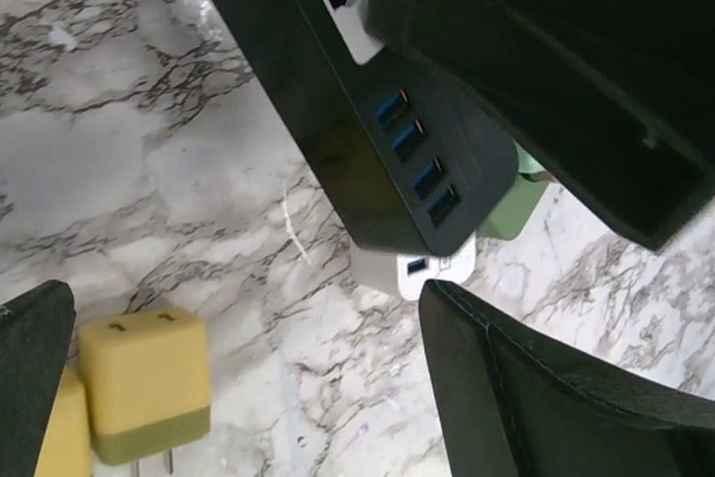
Taken left-right from the claw, the green strip located at [152, 440] is located 0.036 m left.
